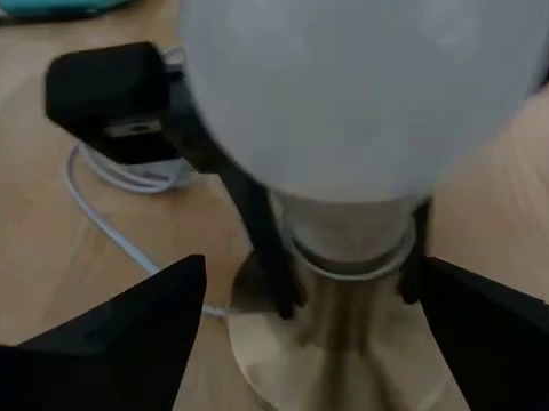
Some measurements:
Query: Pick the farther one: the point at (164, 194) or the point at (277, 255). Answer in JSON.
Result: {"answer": "point at (164, 194)"}
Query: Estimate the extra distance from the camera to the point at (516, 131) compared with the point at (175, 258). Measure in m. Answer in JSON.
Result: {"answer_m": 0.045}
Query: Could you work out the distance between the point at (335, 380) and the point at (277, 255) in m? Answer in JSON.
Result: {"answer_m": 0.063}
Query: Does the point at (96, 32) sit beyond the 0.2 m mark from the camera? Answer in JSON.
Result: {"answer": true}
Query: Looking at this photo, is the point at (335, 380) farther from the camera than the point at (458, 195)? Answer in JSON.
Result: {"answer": false}
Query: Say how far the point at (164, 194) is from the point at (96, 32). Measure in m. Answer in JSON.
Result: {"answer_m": 0.249}
